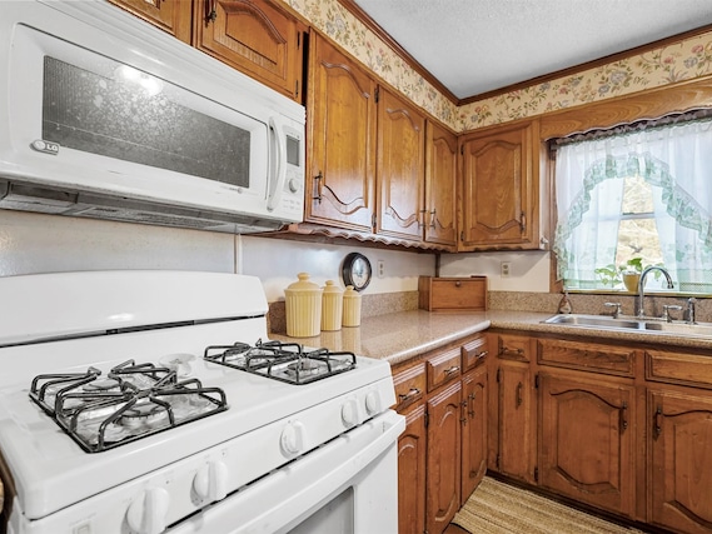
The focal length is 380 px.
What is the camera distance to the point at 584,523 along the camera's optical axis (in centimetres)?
177

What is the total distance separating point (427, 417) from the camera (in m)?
1.47

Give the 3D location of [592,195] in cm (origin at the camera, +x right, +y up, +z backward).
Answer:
(149, 45, -240)

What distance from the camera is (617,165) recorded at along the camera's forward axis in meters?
2.28

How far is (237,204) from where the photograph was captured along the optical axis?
111cm

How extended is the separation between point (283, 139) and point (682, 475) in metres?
2.11

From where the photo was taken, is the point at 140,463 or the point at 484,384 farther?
the point at 484,384

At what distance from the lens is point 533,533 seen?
1.70m

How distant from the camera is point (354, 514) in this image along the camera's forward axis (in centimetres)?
92

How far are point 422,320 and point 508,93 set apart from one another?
1.67 metres

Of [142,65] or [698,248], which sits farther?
[698,248]

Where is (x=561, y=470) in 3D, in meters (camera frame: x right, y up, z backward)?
(1.02, -1.02, -1.90)

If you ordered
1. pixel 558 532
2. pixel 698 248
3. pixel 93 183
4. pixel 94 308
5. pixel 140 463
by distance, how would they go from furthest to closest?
1. pixel 698 248
2. pixel 558 532
3. pixel 94 308
4. pixel 93 183
5. pixel 140 463

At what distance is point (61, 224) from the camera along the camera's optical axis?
1084 millimetres

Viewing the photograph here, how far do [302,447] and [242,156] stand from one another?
0.81 metres

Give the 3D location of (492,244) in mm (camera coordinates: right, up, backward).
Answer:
(884, 146, -2472)

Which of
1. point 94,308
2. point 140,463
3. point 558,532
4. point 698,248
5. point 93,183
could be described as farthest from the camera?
point 698,248

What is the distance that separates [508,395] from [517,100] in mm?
1858

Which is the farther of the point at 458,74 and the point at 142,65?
the point at 458,74

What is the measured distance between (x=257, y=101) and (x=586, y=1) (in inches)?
63.8

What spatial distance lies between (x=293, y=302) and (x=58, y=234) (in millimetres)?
774

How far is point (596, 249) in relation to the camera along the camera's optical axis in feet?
7.80

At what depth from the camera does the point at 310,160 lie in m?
1.43
